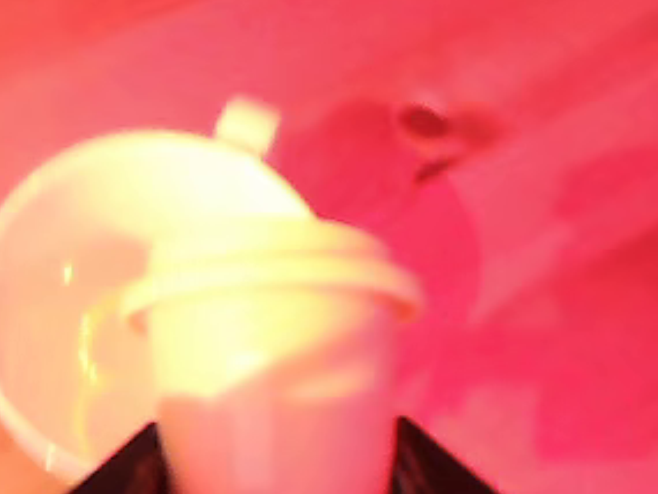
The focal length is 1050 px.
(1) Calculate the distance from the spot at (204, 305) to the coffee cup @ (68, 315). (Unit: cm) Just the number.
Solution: 15.9
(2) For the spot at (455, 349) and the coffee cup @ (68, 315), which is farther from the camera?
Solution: spot at (455, 349)
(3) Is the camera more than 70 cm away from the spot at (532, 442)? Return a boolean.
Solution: False
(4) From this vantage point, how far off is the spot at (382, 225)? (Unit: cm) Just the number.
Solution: 33.2
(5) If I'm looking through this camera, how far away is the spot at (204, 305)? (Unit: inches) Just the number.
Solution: 4.3
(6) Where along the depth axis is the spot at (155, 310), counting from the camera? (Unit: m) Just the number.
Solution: 0.115
